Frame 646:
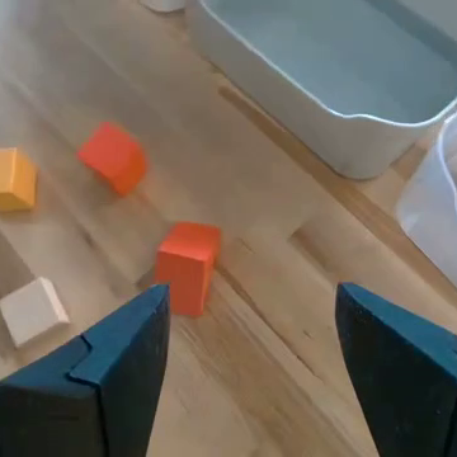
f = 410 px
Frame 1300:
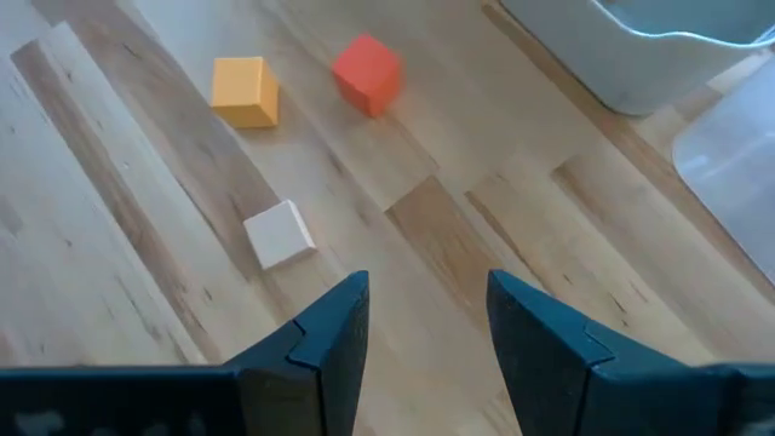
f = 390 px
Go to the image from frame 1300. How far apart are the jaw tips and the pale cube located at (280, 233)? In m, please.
Approximately 0.135 m.
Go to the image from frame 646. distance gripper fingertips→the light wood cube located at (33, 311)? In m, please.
Approximately 0.183 m.
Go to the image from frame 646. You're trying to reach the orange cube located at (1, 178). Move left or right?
Left.
